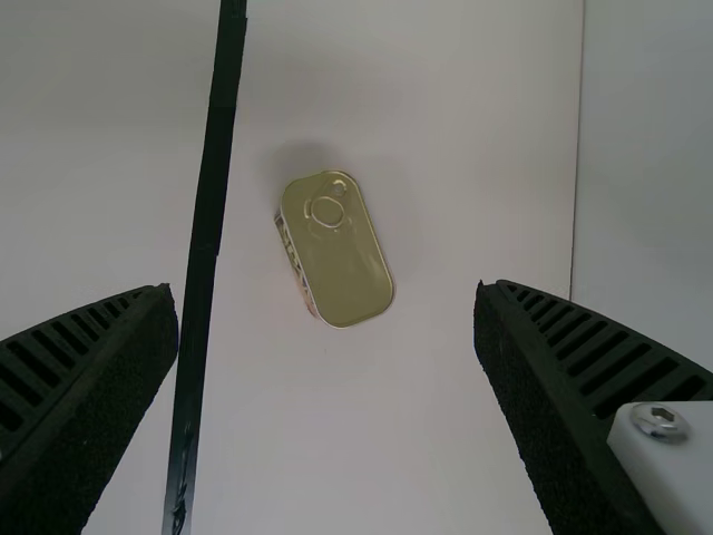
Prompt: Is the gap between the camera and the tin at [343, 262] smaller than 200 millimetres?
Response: no

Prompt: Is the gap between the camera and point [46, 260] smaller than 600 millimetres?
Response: yes

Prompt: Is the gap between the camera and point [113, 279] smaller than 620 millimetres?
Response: yes

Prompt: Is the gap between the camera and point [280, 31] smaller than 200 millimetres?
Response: no

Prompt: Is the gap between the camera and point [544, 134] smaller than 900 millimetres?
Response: yes

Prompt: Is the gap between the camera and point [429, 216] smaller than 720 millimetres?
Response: yes

